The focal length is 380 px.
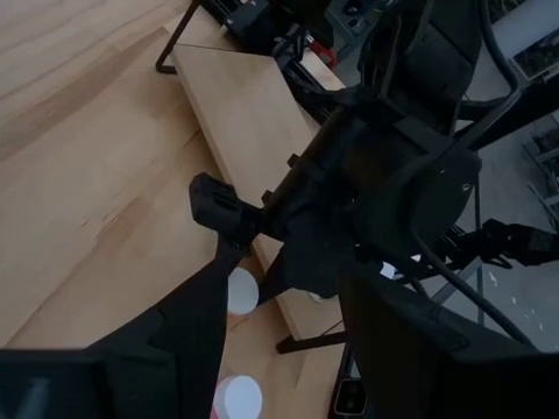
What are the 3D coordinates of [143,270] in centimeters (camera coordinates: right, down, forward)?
(-14.0, 6.3, 37.8)

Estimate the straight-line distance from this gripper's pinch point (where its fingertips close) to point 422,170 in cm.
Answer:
14.8

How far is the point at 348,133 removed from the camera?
28.6 centimetres

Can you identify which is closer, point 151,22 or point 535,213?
point 151,22

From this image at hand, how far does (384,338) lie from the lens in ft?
0.259

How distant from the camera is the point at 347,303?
0.100 metres

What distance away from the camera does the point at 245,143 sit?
48.9cm

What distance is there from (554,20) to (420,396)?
20.057 ft

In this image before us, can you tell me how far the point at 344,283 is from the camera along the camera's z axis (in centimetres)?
10.6

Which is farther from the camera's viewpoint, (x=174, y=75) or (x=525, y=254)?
(x=525, y=254)

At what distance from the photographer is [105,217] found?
0.374m

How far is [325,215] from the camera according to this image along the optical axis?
0.298m

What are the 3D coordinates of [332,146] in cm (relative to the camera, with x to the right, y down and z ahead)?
(4.0, -4.8, 29.2)

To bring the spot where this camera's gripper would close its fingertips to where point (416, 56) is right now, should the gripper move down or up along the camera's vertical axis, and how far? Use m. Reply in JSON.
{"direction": "up", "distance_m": 0.122}

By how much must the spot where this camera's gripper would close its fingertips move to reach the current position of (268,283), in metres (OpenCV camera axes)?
(-0.013, 0.053, 0.262)

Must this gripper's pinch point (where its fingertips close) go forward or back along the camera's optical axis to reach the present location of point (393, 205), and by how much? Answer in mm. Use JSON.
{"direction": "forward", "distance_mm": 121}

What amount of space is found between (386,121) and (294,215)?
0.317 feet

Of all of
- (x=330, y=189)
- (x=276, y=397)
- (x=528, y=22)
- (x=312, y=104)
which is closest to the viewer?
(x=330, y=189)

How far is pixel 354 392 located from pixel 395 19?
392 millimetres

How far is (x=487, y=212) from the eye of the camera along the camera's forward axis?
3.401m

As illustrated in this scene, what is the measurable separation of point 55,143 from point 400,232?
13.42 inches

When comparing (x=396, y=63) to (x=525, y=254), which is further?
(x=525, y=254)

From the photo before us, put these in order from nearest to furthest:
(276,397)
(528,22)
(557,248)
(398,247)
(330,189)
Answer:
(398,247), (330,189), (276,397), (557,248), (528,22)

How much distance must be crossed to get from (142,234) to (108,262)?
0.048 metres

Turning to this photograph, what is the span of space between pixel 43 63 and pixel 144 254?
0.241 metres

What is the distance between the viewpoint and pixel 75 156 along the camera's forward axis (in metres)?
0.379

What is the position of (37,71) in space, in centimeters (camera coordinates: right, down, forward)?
(-26.1, -15.0, 38.8)
